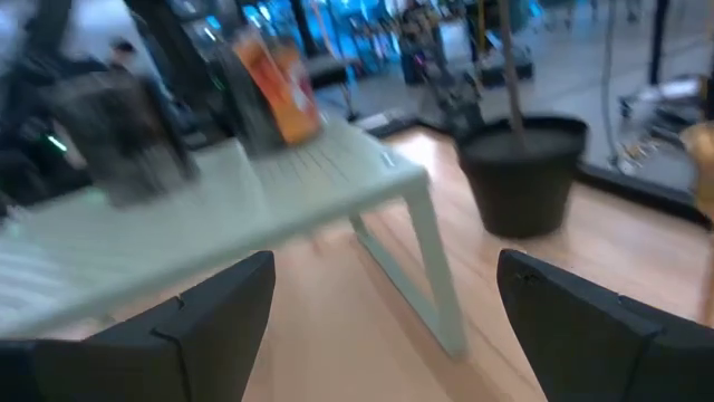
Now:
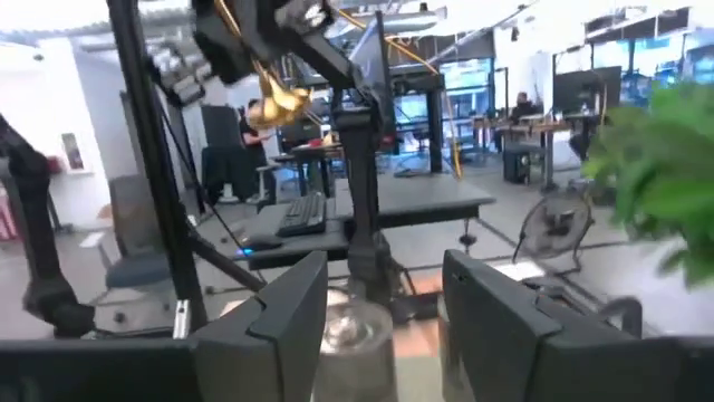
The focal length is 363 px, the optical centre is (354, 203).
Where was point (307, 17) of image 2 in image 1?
out of view
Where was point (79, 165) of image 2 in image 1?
out of view
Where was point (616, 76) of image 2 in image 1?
out of view
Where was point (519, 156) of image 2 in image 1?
[413, 56]
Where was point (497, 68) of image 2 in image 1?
out of view
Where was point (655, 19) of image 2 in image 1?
out of view
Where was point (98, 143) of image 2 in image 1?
out of view
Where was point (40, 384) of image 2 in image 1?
on the gripper
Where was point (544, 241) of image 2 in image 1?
hidden
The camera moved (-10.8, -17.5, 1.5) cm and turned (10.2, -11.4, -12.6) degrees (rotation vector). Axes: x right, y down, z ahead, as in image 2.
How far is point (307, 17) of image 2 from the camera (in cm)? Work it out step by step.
Match in image 1: out of view, so can't triangulate
Depth by eye ≈ 36.8 cm
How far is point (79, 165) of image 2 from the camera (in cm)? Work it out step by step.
Match in image 1: out of view, so can't triangulate
Depth by eye ≈ 413.4 cm
